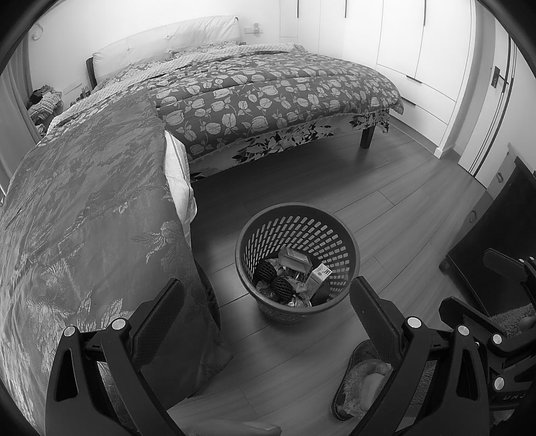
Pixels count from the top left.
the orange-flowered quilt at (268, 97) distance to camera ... 0.530 metres
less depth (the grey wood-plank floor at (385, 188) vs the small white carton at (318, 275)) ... The small white carton
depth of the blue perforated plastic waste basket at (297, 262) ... 0.550 metres
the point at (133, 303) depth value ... 0.120 metres
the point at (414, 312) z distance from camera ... 0.523 metres
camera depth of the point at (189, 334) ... 0.141 metres
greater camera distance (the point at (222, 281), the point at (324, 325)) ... The point at (222, 281)
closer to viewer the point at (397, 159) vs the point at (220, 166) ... The point at (220, 166)
